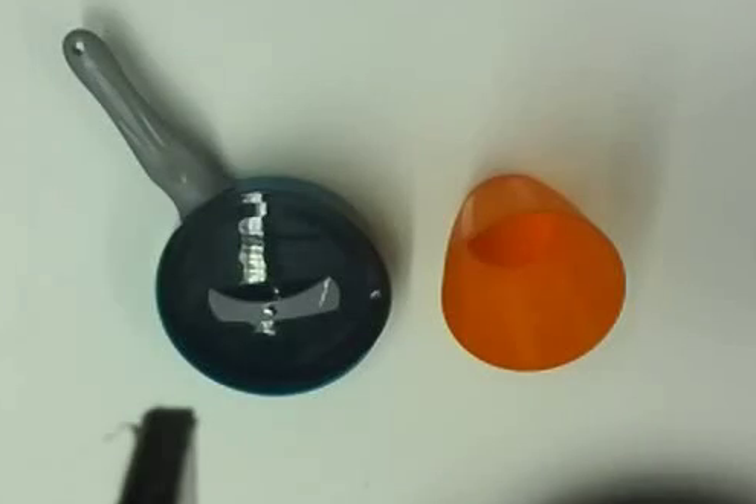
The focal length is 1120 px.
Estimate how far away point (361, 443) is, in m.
0.629
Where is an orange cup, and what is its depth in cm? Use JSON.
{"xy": [533, 274], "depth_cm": 55.4}
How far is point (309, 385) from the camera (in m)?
0.576
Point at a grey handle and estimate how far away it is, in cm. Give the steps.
Pixel: (180, 167)
Edge pixels: (73, 31), (208, 200)
Span in pixels = sqrt((208 - 73)^2 + (200 - 31)^2) = 216 px
True span: about 9.9 cm
Distance from the camera = focal length * true span / span in pixels = 1120 * 9.9 / 216 = 51.3 cm
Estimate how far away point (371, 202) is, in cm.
55.9
